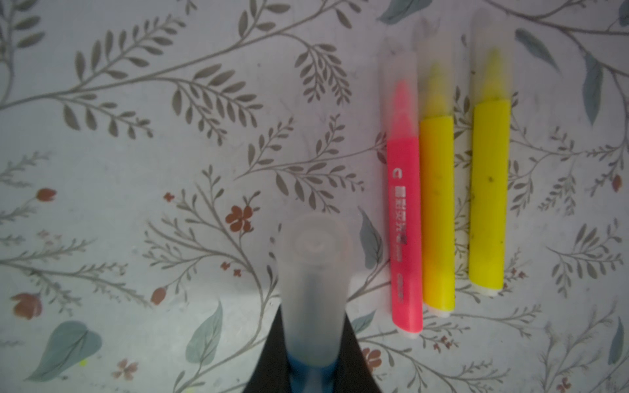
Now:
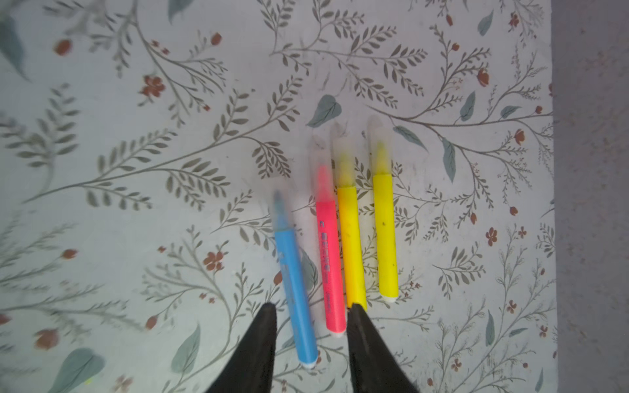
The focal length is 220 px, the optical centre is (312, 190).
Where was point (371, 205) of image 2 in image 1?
[468, 153]
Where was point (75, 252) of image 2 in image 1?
[53, 192]
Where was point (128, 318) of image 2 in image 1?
[128, 287]
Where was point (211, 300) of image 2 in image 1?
[237, 272]
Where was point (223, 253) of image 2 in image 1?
[253, 209]
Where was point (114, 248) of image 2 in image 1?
[105, 190]
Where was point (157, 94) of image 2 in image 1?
out of view
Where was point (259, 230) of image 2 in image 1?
[303, 179]
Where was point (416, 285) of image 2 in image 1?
[519, 274]
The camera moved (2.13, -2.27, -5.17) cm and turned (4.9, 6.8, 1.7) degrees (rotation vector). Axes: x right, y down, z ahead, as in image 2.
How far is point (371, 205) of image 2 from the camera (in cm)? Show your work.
Match in image 1: (468, 153)
Lens distortion: small
With the camera's turn undone = (468, 153) rotated by (-4.9, -6.8, -1.7) degrees = (429, 170)
Parallax in x = 429 - 371 = 58 px
Pixels from centre = 429 - 312 = 117 px
Depth = (focal length * move right - pixels from centre * move ahead) / parallax = (220 * 2.13 - 117 * (-5.17)) / 58 = (468.6 - (-604.89)) / 58 = 1073.49 / 58 = 18.5 cm
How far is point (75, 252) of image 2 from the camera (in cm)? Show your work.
Match in image 1: (53, 192)
Lens distortion: small
With the camera's turn undone = (53, 192) rotated by (-4.9, -6.8, -1.7) degrees = (-21, 222)
Parallax in x = -21 - 75 = -96 px
Pixels from centre = -21 - 312 = -333 px
Depth = (focal length * move right - pixels from centre * move ahead) / parallax = (220 * 2.13 - (-333) * (-5.17)) / (-96) = (468.6 - 1721.61) / (-96) = -1253.01 / (-96) = 13.1 cm
